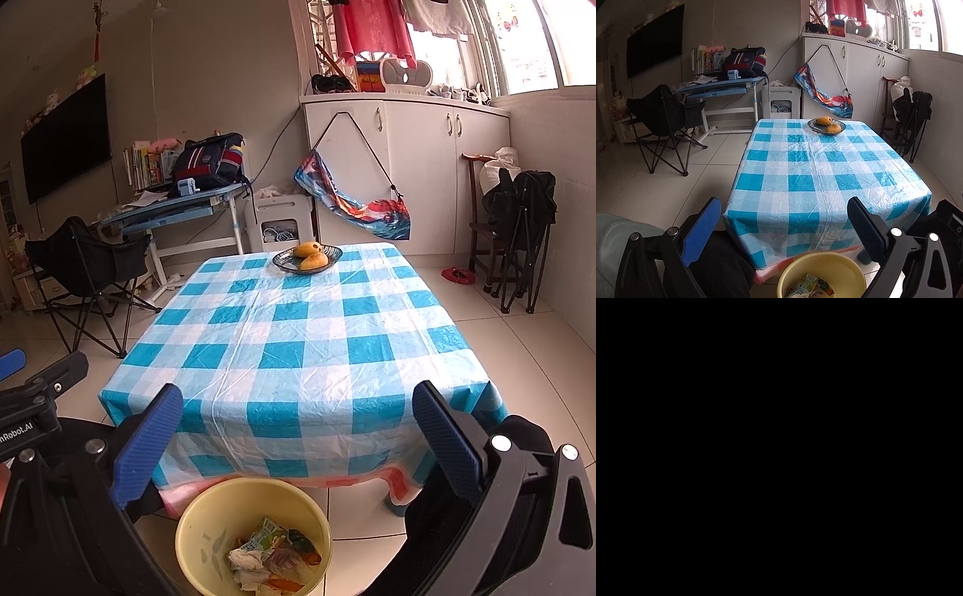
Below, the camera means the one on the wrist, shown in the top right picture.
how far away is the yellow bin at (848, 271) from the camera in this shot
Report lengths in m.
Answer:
Maybe 0.301 metres.
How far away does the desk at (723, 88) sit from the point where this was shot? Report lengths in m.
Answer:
Somewhere near 1.184 metres.
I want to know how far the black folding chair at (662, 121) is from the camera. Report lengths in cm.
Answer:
Its depth is about 81.0 centimetres.
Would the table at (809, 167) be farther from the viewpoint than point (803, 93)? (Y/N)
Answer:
N
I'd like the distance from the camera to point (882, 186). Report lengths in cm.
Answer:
Maybe 30.0 centimetres.
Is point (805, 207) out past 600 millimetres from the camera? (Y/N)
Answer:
N
